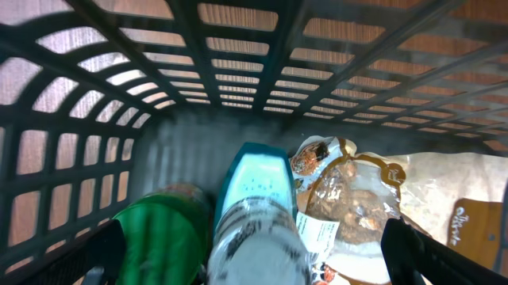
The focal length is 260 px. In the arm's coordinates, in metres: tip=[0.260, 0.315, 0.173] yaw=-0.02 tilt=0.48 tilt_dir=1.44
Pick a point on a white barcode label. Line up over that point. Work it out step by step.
White barcode label: pixel (318, 230)
Going straight down, the gripper lands at: (251, 234)
Error right in the picture ≈ 0.066 m
Error up in the picture ≈ -0.041 m
Picture right, in the arm's axes = (cos(yaw), sin(yaw)) = (cos(-0.02), sin(-0.02)) = (1.000, -0.020)
Picture up, in the arm's axes = (-sin(yaw), cos(yaw)) = (0.020, 1.000)
Move = error right × picture right + error up × picture up = 0.066 × (1.000, -0.020) + (-0.041) × (0.020, 1.000) = (0.065, -0.042) m
New position = tip + move = (0.260, 0.315) + (0.065, -0.042) = (0.325, 0.273) m
Distance to move = √(0.065² + (-0.042)²) = 0.077 m
Lined up before the move (within 0.02 m)? 0.077 ≥ 0.02, so no
